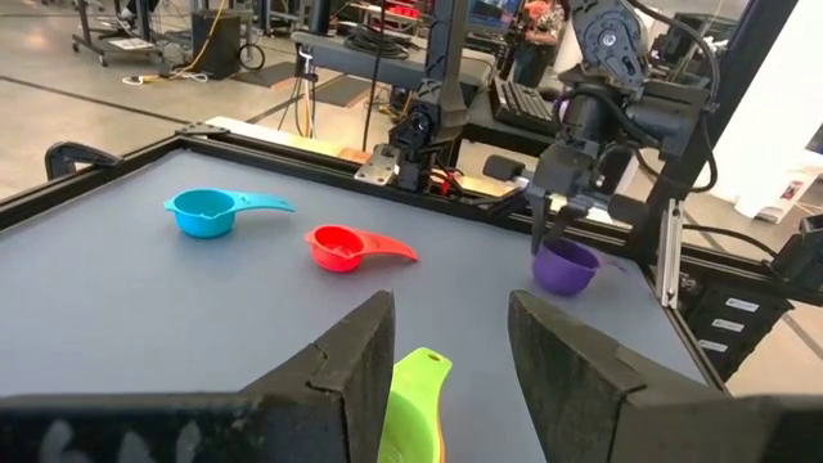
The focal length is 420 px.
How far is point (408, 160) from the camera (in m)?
0.611
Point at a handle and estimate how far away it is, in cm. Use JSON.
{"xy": [250, 201], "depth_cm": 48.3}
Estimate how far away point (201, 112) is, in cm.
304.4
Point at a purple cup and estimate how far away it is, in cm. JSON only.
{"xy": [567, 264], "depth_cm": 46.7}
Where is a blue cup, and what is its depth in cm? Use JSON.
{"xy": [203, 207], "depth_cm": 46.9}
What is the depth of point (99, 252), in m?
0.401
